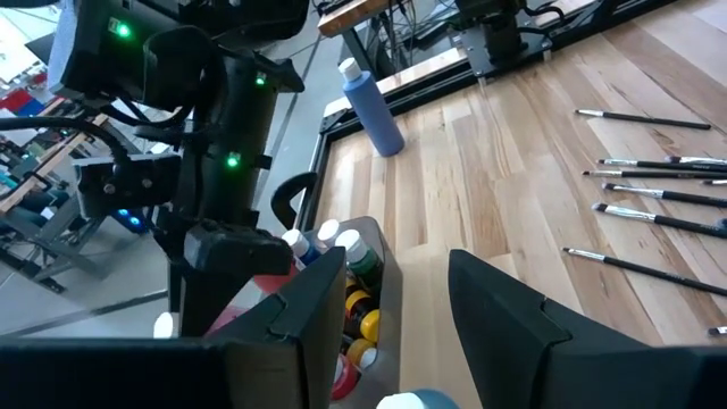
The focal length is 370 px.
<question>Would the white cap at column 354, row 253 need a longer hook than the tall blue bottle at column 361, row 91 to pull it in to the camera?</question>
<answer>no</answer>
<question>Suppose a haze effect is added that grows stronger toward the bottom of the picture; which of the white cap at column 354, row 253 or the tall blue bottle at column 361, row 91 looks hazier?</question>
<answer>the white cap</answer>
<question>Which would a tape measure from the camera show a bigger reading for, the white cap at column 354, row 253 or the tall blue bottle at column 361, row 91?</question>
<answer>the tall blue bottle</answer>
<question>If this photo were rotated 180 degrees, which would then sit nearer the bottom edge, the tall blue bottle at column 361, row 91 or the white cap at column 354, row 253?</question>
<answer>the tall blue bottle</answer>
